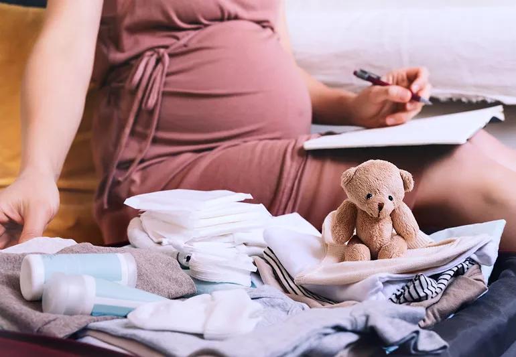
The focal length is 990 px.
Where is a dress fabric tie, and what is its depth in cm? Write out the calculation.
Pixel: (143, 100)
Edge pixels: (106, 207), (160, 48)
Size in pixels = √((160 − 106)² + (207 − 48)²) = 168 px
Real size ≈ 27.5 cm
Distance = focal length × real size ÷ size in pixels = 990 × 27.5 ÷ 168 = 162.1 cm
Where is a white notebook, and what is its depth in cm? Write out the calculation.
Pixel: (414, 131)
Edge pixels: (305, 147), (504, 117)
Size in pixels = √((504 − 305)² + (147 − 117)²) = 201 px
Real size ≈ 29.5 cm
Distance = focal length × real size ÷ size in pixels = 990 × 29.5 ÷ 201 = 145.3 cm
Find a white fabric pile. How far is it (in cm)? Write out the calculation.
Pixel: (202, 231)
Edge pixels: (126, 203), (264, 247)
Size in pixels = √((264 − 126)² + (247 − 203)²) = 145 px
Real size ≈ 19.2 cm
Distance = focal length × real size ÷ size in pixels = 990 × 19.2 ÷ 145 = 131.1 cm
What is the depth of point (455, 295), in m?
1.139
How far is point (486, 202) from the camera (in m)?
1.358
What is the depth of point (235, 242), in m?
1.315
